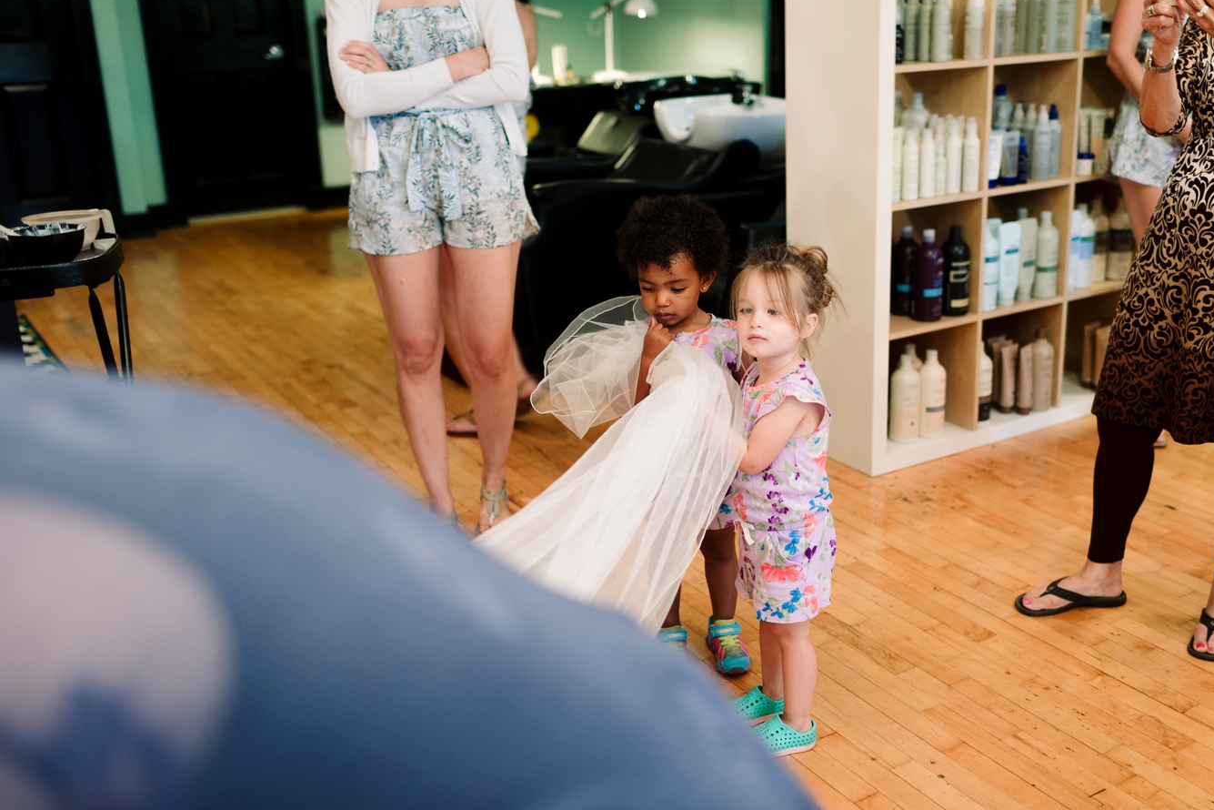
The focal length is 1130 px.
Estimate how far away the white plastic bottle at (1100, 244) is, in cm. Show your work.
Edge pixels: (1098, 195), (1102, 281)
Physical size ≈ 26.1 cm
Size in pixels = √((1102 − 1098)² + (281 − 195)²) = 86 px
Distance = focal length × physical size ÷ size in pixels = 1130 × 26.1 ÷ 86 = 342.9 cm
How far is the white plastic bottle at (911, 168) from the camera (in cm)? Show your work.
Edge pixels: (911, 127), (909, 200)
Physical size ≈ 18.9 cm
Size in pixels = √((911 − 909)² + (200 − 127)²) = 73 px
Distance = focal length × physical size ÷ size in pixels = 1130 × 18.9 ÷ 73 = 292.6 cm
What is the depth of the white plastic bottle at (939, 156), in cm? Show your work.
Edge pixels: (940, 116), (940, 196)
Physical size ≈ 21.2 cm
Size in pixels = 196 − 116 = 80 px
Distance = focal length × physical size ÷ size in pixels = 1130 × 21.2 ÷ 80 = 299.4 cm
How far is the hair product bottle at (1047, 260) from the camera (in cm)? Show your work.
Edge pixels: (1050, 211), (1043, 298)
Physical size ≈ 25.3 cm
Size in pixels = √((1050 − 1043)² + (298 − 211)²) = 87 px
Distance = focal length × physical size ÷ size in pixels = 1130 × 25.3 ÷ 87 = 328.6 cm
